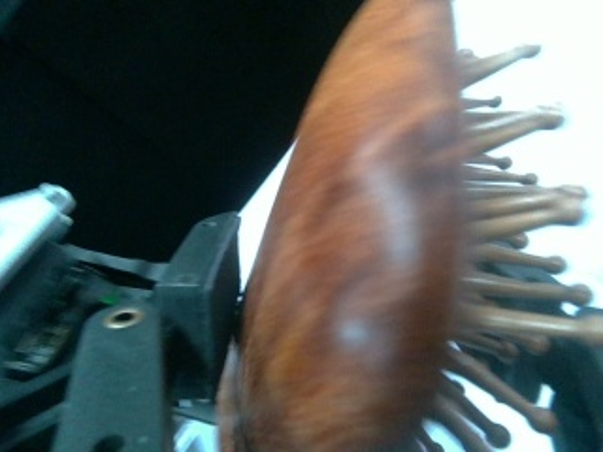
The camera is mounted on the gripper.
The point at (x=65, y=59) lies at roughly 925 mm from the camera.
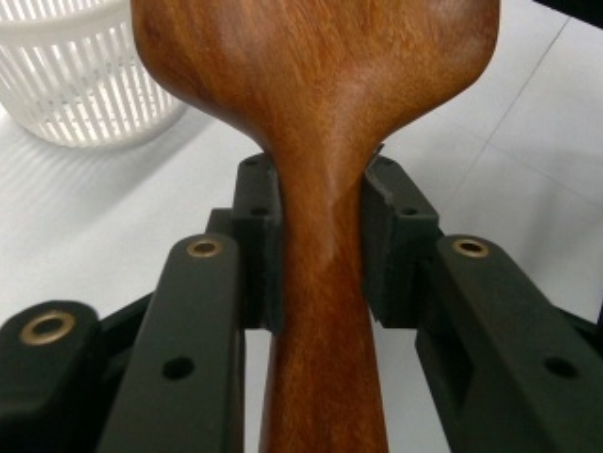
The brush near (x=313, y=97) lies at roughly 86 mm from the camera.
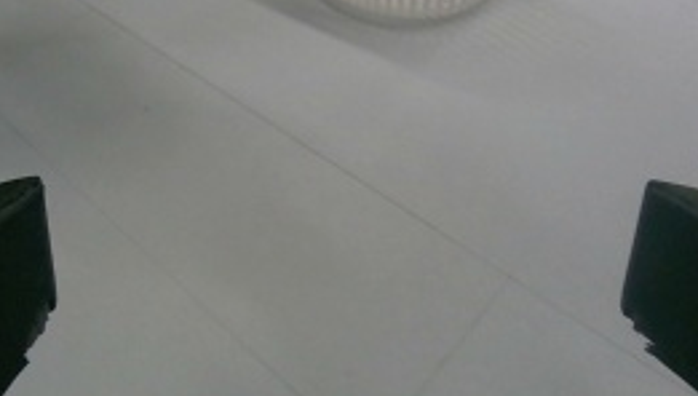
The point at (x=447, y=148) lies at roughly 287 mm from the camera.
